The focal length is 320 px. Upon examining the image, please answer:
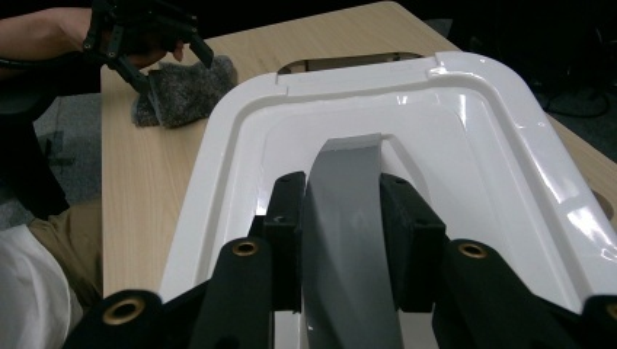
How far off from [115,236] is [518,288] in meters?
0.38

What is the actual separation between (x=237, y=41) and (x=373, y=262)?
23.67 inches

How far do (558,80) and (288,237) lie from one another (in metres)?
1.86

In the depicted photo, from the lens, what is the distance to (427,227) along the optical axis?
68 millimetres

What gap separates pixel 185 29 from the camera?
397 millimetres

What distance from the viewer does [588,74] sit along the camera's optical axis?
1489 mm

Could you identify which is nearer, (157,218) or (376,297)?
(376,297)

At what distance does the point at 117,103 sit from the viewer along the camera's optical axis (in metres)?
0.49

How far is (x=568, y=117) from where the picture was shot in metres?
1.43

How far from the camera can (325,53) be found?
0.56 meters

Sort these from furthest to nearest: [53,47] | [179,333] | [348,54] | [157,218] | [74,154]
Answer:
[74,154], [348,54], [53,47], [157,218], [179,333]

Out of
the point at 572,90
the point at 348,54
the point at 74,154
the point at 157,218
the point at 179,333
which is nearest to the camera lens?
the point at 179,333

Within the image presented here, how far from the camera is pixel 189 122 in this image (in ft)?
1.50

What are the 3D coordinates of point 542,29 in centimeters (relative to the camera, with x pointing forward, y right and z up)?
(137.3, 102.1, 63.4)

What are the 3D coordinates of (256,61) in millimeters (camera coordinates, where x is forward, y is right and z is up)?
(552, -90, 197)

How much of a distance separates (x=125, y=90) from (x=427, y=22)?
1620 millimetres

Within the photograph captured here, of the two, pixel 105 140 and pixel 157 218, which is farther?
pixel 105 140

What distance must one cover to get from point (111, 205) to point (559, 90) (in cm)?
188.0

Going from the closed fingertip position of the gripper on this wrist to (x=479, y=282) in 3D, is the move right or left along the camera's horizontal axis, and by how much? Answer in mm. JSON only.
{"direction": "right", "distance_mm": 23}

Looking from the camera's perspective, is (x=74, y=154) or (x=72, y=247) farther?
(x=74, y=154)

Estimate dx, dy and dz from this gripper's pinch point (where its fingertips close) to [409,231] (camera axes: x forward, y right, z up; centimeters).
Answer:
(-4.2, 1.4, -0.6)

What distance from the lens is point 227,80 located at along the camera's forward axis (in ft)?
1.58

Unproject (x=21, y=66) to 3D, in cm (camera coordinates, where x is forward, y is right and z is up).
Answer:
(41.1, -37.5, 14.2)

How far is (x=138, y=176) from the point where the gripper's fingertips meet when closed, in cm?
36.1

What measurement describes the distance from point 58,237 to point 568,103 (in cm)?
194.1

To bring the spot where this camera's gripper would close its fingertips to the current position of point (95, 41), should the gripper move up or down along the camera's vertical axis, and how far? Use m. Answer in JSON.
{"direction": "up", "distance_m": 0.149}

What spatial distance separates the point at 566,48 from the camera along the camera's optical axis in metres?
1.36
